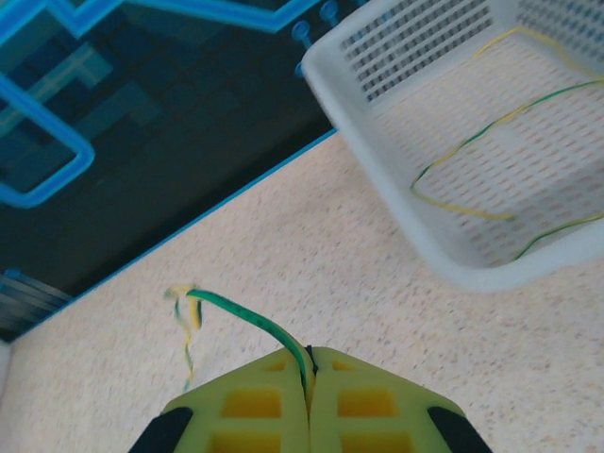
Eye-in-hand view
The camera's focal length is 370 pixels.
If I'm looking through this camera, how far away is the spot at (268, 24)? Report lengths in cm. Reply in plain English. Roughly 39.5 cm.
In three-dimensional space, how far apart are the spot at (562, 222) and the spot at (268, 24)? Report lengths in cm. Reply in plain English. Roughly 34.2 cm in a straight line.
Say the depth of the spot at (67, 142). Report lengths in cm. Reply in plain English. The camera is 42.4 cm from the spot at (67, 142).
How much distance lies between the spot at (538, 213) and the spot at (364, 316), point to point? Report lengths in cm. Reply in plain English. Roughly 16.8 cm in a straight line.
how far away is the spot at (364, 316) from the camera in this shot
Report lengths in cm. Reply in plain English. Looks like 33.2 cm.
